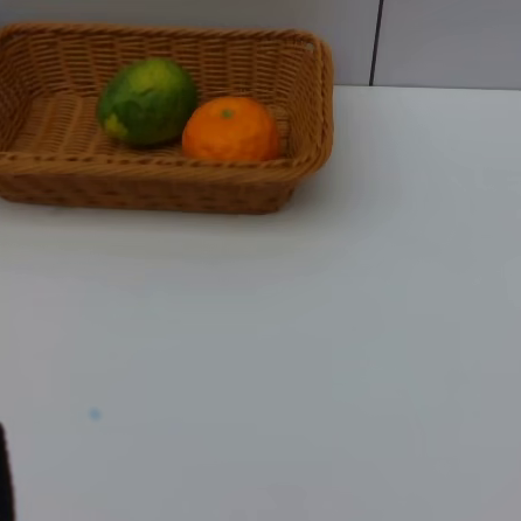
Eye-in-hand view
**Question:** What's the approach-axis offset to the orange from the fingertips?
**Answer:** Approx. 42.5cm.

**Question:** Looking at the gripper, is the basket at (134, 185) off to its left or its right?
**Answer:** I'd say left.

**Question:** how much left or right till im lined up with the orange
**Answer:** Roughly 2.1cm left.

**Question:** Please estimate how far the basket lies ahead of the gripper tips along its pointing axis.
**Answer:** 40.8cm more.

